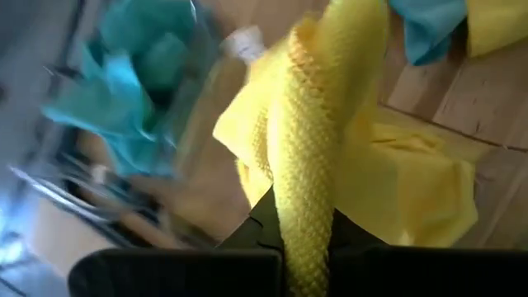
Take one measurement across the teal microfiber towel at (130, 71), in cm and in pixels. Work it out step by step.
Actual span: about 13.4 cm
Endpoints: (85, 43), (190, 110)
Span in the image = sqrt((190 - 85)^2 + (110 - 43)^2) = 125 px
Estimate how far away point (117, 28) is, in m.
0.28
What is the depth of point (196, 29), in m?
0.29
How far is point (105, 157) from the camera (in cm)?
37.6
